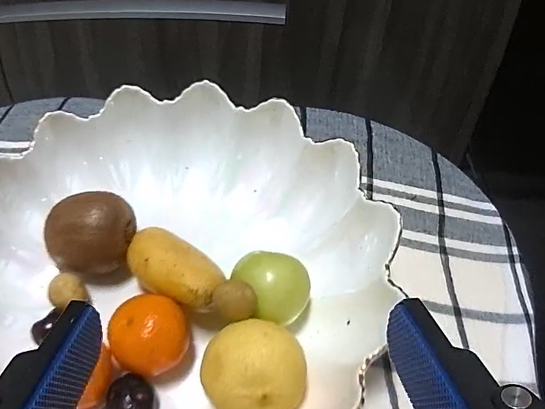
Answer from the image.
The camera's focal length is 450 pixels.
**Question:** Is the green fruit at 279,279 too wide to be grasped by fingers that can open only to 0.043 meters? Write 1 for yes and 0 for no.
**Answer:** 0

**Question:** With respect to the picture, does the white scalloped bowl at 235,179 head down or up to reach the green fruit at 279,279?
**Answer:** down

